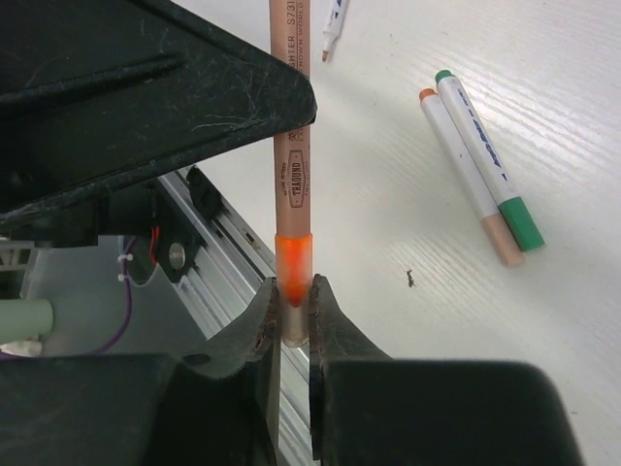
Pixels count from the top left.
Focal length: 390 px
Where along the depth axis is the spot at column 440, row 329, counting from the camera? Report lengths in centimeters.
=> Somewhere near 24.7 centimeters.
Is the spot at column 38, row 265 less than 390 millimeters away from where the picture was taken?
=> no
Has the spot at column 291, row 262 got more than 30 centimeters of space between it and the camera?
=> no
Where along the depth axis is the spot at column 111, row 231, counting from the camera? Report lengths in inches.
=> The depth is 16.4 inches.
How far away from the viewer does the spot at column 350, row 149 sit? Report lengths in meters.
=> Its depth is about 0.289 meters.
